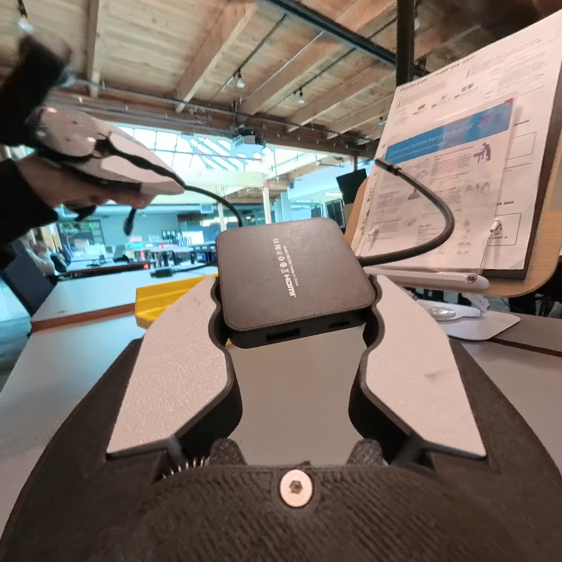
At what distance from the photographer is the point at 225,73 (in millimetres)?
4612

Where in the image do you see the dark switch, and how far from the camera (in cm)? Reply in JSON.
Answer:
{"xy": [287, 273], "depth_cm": 11.7}

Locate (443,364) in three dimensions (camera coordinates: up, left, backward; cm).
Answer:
(-2.4, -4.8, -7.6)

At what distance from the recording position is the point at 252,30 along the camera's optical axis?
370.8 cm

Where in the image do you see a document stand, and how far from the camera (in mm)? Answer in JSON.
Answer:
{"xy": [466, 180], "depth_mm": 422}

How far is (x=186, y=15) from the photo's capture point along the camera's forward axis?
11.247ft

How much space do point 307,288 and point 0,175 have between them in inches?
15.05

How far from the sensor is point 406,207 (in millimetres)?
488

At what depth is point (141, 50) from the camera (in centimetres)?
397.4

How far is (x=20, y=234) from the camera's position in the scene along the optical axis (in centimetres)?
34.9

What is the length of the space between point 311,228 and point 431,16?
5207mm

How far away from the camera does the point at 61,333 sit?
0.66m

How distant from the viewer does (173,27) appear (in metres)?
3.60

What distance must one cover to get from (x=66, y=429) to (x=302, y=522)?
0.06 m

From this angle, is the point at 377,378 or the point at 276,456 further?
the point at 276,456

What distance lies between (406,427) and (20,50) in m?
0.37

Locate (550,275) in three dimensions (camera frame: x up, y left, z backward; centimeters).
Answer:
(0.6, -32.3, -31.0)

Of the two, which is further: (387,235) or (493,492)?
(387,235)
